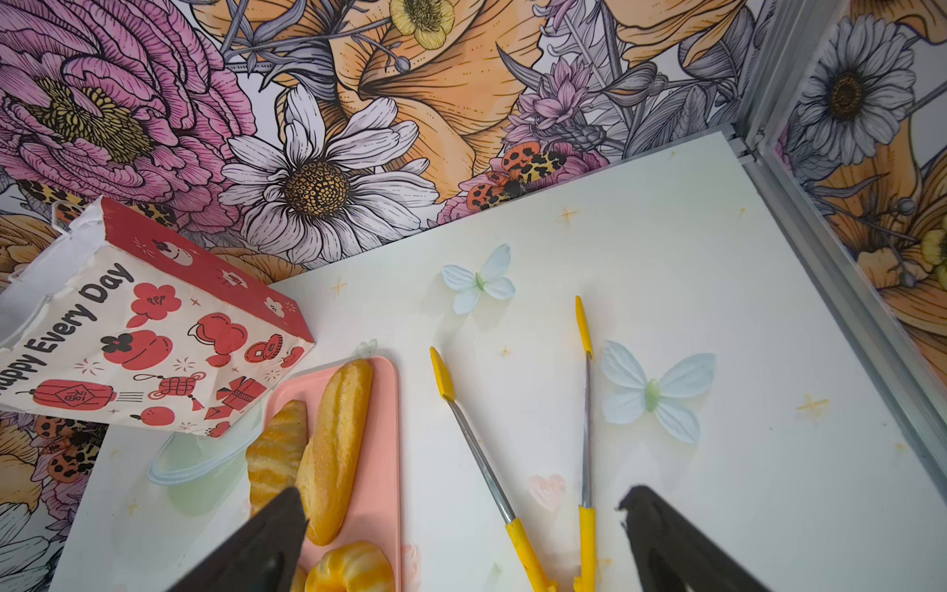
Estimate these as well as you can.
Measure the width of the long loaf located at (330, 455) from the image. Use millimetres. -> approximately 64mm
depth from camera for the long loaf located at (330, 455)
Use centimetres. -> approximately 38.6cm
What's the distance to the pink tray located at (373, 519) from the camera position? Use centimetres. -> approximately 38.2cm
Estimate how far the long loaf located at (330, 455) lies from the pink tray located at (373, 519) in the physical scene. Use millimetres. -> approximately 84mm
